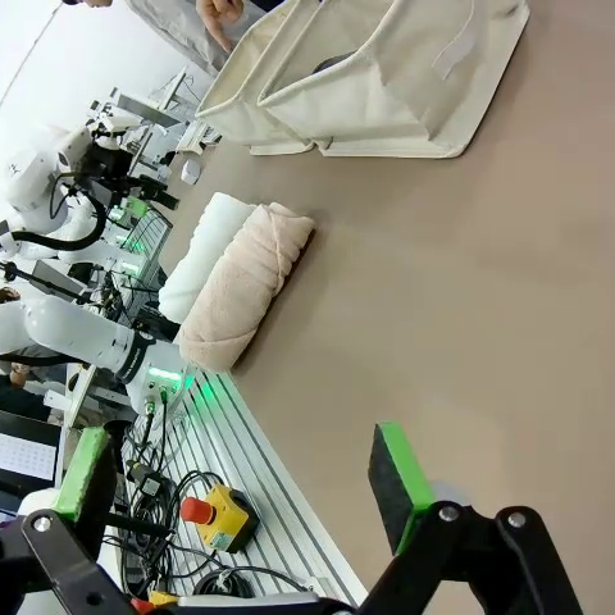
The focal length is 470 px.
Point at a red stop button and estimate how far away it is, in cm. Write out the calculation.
Position in the image: (204, 513)
Opposite edges: (181, 506), (213, 517)
Span in the image = √((213 - 181)² + (517 - 506)²) = 34 px
Real span ≈ 4.9 cm
Depth = focal length × real span / span in the image = 470 × 4.9 / 34 = 67.7 cm
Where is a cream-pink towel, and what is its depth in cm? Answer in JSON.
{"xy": [255, 281], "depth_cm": 53.6}
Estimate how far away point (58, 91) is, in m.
4.455
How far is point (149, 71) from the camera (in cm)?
468.7
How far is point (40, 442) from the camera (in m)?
1.250
